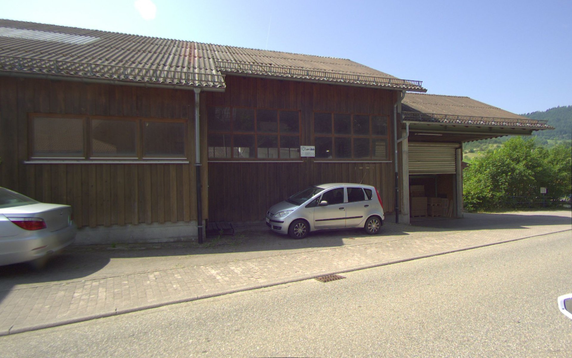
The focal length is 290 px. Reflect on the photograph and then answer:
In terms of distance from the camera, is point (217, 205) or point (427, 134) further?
point (427, 134)

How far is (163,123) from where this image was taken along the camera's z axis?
9.38 m

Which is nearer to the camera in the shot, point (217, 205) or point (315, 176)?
point (217, 205)

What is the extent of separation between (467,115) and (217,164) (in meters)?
11.6

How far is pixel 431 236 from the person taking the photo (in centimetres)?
889

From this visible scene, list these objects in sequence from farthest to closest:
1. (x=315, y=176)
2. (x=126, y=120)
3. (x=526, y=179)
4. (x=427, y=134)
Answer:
(x=526, y=179) > (x=427, y=134) > (x=315, y=176) > (x=126, y=120)

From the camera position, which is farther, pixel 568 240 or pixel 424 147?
pixel 424 147

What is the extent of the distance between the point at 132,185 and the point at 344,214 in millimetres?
5937

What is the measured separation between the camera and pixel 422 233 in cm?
925

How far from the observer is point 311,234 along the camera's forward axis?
8903 millimetres

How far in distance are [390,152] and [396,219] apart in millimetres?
2767

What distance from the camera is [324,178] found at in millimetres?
11422

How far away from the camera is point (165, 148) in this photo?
30.9ft

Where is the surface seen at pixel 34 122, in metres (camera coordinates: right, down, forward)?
(-6.53, -1.44, 7.54)

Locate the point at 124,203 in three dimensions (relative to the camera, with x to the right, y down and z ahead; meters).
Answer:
(-4.08, 0.54, 7.34)

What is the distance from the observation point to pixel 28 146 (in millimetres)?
6830

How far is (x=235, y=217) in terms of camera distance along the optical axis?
10525 millimetres

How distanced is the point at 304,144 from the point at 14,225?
844cm

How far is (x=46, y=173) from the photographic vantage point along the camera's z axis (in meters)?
6.82

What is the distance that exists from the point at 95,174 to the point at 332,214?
638 centimetres

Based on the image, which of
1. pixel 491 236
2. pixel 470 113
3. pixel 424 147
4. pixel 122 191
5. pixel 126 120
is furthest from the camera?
pixel 424 147

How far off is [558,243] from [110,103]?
488 inches

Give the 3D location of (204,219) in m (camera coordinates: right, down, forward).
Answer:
(-2.47, 1.08, 8.64)
